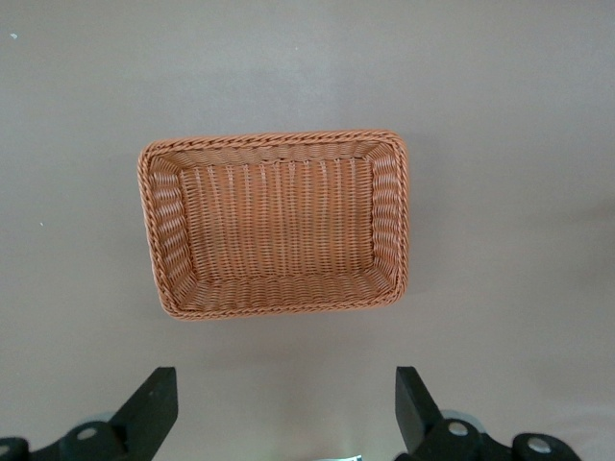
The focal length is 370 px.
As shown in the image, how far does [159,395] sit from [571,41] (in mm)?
661

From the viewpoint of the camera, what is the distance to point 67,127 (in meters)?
0.500

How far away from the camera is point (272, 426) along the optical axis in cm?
63.1

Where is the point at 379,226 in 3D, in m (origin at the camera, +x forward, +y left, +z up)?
(0.546, -0.100, 0.012)

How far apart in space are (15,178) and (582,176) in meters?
0.829

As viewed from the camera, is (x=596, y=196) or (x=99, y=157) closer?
(x=99, y=157)

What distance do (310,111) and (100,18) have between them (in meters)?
0.293

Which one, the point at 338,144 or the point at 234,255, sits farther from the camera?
the point at 234,255

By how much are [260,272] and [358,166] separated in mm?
214

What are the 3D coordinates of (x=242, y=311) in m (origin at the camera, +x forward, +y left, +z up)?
(0.515, 0.094, -0.107)

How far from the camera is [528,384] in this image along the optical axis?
2.133 feet

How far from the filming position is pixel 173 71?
1.621ft

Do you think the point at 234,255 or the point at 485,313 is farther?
the point at 485,313

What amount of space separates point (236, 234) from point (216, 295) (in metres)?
0.093

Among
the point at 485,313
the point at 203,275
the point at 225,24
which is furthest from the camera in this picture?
the point at 485,313

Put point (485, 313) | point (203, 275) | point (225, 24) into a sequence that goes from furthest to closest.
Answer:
point (485, 313)
point (203, 275)
point (225, 24)

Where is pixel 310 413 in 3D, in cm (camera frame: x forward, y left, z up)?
(63.0, -0.1, -30.4)

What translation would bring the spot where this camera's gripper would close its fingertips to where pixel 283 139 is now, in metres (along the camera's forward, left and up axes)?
(0.303, 0.023, 0.181)

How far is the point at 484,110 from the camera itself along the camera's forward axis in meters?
0.535

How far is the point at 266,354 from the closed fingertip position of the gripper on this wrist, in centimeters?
45.8

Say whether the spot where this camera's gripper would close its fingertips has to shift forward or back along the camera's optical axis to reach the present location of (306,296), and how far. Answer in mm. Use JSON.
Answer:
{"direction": "forward", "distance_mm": 369}

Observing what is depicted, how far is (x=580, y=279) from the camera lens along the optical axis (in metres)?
0.609

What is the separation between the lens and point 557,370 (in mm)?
648

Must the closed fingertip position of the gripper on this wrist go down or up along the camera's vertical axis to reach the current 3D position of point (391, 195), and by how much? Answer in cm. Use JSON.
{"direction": "up", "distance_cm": 11.6}

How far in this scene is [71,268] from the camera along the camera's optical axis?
0.544 metres

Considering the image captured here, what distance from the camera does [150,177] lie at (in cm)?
46.8

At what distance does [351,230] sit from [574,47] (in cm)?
40.8
